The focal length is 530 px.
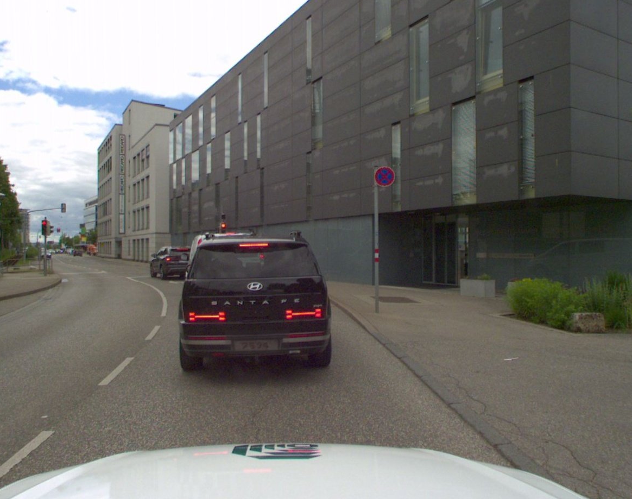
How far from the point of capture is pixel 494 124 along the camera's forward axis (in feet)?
51.0

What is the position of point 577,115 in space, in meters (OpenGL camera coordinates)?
(6.43, 3.28, -13.73)

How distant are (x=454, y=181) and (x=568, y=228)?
12.6 ft

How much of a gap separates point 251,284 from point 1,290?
1701 cm

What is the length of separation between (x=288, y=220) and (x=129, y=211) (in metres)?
47.7

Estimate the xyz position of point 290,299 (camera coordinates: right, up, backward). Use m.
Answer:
(-0.32, -0.56, -5.98)

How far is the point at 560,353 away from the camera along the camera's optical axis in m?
7.38

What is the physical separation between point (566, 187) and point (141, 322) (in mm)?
10682

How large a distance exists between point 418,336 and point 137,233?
59878 millimetres

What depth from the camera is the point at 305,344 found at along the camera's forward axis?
6.04m

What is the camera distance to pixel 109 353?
7.46 m

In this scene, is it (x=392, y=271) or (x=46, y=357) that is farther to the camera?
(x=392, y=271)

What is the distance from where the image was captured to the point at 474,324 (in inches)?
391

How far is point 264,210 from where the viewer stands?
98.4 ft

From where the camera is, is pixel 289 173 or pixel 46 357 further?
pixel 289 173

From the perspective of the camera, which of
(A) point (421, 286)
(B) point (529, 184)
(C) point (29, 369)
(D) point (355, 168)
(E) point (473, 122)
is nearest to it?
(C) point (29, 369)

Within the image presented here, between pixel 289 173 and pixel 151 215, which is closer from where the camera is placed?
pixel 289 173

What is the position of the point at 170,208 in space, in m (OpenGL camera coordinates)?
(-13.71, 3.77, -48.26)

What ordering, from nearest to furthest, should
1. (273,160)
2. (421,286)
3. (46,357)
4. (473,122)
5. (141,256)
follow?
(46,357)
(473,122)
(421,286)
(273,160)
(141,256)

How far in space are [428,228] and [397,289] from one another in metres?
4.84

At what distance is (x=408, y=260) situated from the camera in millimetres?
21782

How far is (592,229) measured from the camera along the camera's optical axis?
54.8 ft

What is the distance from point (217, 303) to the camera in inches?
230
